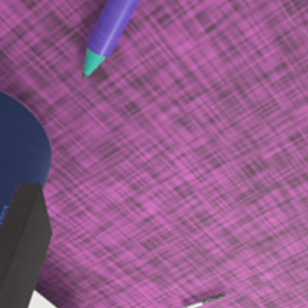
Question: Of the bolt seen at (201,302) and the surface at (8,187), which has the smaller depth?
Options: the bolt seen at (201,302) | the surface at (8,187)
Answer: the surface at (8,187)

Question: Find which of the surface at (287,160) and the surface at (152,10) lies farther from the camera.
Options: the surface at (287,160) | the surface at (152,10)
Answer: the surface at (287,160)

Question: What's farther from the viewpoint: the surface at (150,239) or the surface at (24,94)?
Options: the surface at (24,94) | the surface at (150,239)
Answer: the surface at (150,239)

